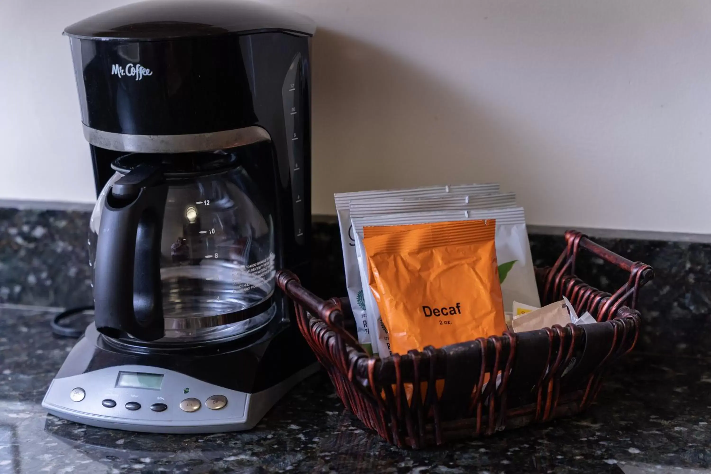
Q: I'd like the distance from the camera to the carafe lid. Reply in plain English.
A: Relative to the camera, the carafe lid sits at a depth of 31.7 inches.
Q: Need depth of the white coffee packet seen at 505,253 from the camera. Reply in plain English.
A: The estimated depth of the white coffee packet seen at 505,253 from the camera is 34.1 inches.
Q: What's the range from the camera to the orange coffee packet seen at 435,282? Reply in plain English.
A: From where the picture was taken, the orange coffee packet seen at 435,282 is about 31.5 inches away.
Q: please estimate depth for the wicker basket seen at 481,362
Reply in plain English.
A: In camera coordinates, the wicker basket seen at 481,362 has a depth of 28.9 inches.
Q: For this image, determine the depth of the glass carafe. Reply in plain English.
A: The range from the camera to the glass carafe is 33.4 inches.
